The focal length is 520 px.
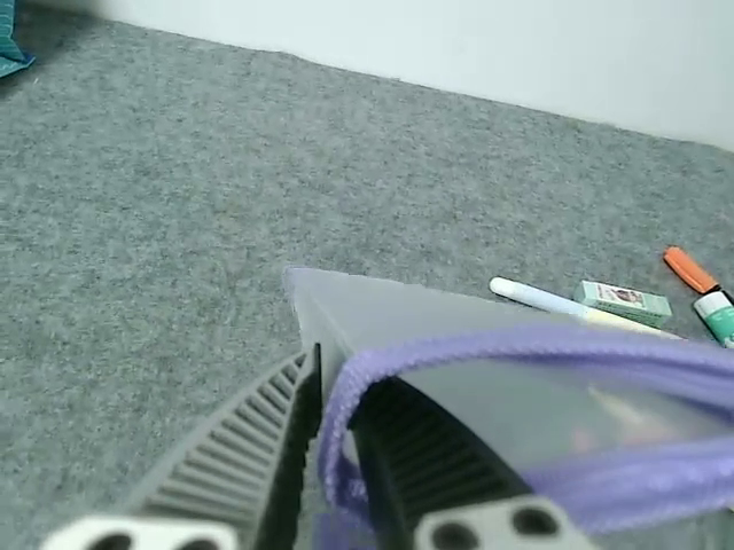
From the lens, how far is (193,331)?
11.57 inches

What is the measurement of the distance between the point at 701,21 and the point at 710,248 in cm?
19.4

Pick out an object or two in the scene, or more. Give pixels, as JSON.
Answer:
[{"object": "purple zip band", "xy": [528, 345]}, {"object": "pouch", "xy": [493, 345]}]

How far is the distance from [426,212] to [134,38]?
312 mm

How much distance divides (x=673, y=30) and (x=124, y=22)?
49.0 cm

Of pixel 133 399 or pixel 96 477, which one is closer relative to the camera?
pixel 96 477

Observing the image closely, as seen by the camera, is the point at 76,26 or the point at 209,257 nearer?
the point at 209,257

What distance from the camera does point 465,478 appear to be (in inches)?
3.34

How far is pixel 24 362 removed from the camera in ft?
0.875

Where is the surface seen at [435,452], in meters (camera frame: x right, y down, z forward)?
(0.012, 0.031, 0.092)

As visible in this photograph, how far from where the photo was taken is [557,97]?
500 mm

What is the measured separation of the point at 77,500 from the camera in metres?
0.232

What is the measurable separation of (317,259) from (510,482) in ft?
0.882

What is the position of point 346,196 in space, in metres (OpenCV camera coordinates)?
(-0.014, -0.059, 0.385)

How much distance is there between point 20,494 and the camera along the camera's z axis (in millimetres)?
229

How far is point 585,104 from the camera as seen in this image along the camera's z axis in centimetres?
50.2

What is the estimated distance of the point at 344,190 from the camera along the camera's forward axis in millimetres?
389

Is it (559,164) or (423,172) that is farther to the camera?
(559,164)
